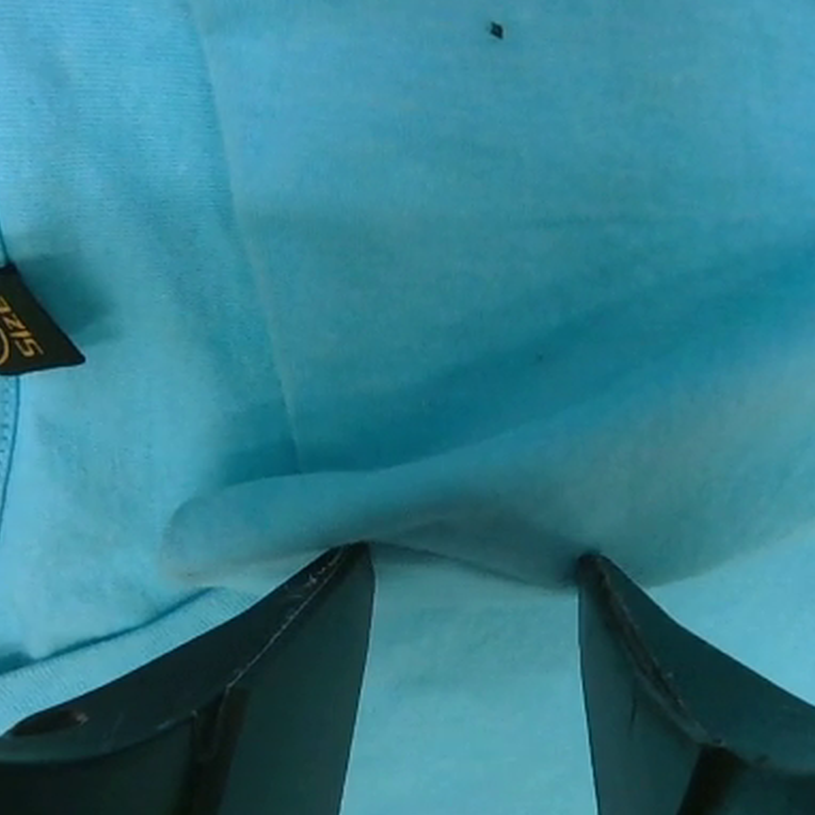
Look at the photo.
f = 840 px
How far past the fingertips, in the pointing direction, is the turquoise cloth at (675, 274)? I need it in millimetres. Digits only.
28
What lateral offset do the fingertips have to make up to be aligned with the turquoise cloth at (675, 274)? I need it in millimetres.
right by 32
